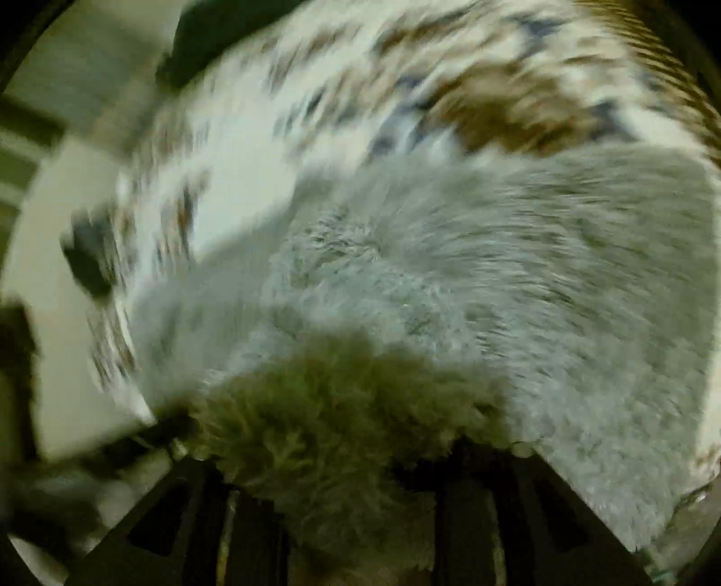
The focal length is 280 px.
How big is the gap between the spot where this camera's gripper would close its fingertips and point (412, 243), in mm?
126

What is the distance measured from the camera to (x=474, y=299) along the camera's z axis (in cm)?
18.3

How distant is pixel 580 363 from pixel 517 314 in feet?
0.191

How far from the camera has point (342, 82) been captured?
0.973ft

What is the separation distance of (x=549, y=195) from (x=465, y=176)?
0.071m

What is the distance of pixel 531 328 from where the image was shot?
0.525ft

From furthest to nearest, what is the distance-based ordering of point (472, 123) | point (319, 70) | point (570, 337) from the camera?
1. point (319, 70)
2. point (472, 123)
3. point (570, 337)

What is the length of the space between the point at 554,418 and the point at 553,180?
0.576ft

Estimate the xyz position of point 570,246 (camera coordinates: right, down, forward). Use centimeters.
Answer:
(15.1, -4.1, 15.2)

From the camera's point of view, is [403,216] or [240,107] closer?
[403,216]

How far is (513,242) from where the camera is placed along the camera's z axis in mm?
175

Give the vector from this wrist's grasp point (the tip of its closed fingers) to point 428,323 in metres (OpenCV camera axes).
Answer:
(0.049, -0.022, 0.065)

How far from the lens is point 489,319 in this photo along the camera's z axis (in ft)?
0.578

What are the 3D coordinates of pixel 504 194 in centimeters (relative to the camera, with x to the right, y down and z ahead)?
(11.3, -8.4, 18.1)

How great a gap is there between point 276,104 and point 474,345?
458 mm

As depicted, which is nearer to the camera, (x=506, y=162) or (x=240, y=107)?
(x=506, y=162)

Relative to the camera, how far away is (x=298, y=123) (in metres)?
0.313

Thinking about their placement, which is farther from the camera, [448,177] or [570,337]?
[448,177]

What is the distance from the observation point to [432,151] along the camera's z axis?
8.59 inches

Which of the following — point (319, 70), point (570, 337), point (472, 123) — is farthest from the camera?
point (319, 70)

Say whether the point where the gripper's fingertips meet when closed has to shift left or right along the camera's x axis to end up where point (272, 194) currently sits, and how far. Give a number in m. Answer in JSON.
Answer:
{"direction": "left", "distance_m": 0.103}

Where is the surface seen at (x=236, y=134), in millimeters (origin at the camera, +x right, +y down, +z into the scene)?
(-217, -300, 389)

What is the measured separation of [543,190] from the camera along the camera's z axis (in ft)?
0.544

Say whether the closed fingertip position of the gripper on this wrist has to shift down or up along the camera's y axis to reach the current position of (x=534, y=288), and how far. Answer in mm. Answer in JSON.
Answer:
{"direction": "up", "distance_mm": 47}

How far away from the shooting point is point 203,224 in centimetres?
36.2

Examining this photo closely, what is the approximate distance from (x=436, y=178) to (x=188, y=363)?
367mm

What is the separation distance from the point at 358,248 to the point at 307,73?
0.378 meters
